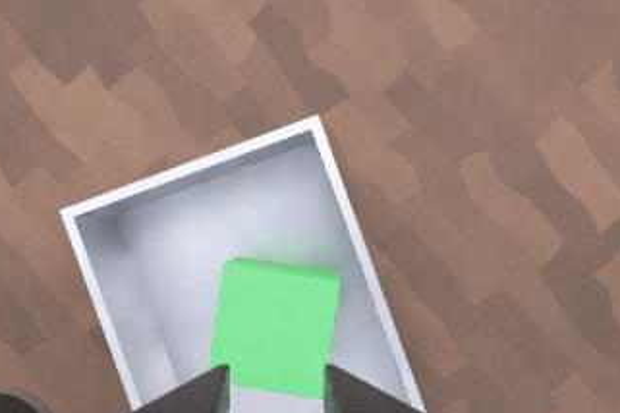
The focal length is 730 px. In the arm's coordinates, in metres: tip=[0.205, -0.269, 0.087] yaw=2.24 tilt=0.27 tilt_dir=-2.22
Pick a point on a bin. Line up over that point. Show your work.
Bin: pixel (182, 257)
Where the gripper would land: (303, 290)
Offset right in the picture: about -0.071 m
Offset up in the picture: about 0.012 m
Picture right, in the arm's axes = (cos(yaw), sin(yaw)) = (cos(2.24), sin(2.24)) = (-0.620, 0.784)
Picture up, in the arm's axes = (-sin(yaw), cos(yaw)) = (-0.784, -0.620)
Move = offset right * picture right + offset up * picture up = -0.071 * (-0.620, 0.784) + 0.012 * (-0.784, -0.620) = (0.035, -0.063) m
Target = tip + move = (0.205, -0.269) + (0.035, -0.063) = (0.240, -0.332) m
Distance to move = sqrt(0.035^2 + (-0.063)^2) = 0.072 m
Already lined up (within 0.02 m)? 0.072 >= 0.02, so no
